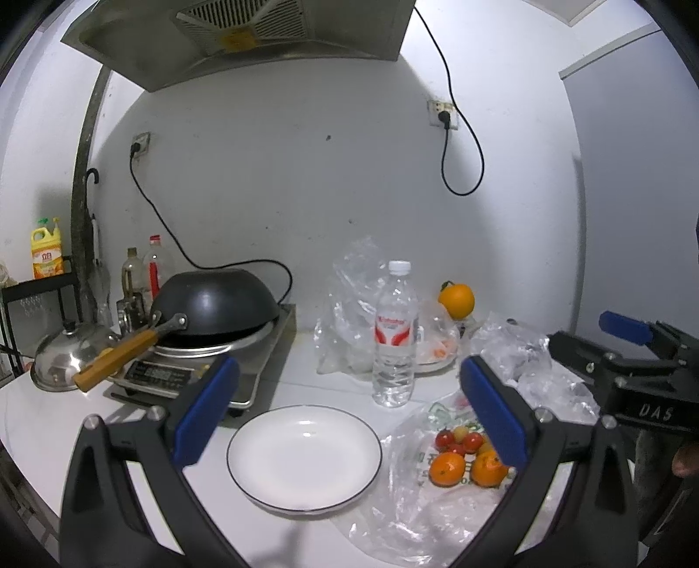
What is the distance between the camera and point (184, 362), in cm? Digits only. 34.6
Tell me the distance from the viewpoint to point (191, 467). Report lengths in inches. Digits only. 9.0
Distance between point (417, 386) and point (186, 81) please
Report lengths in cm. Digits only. 113.0
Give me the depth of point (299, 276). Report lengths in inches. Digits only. 28.4
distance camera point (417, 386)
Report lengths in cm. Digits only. 44.9
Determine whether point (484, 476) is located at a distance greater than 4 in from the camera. yes
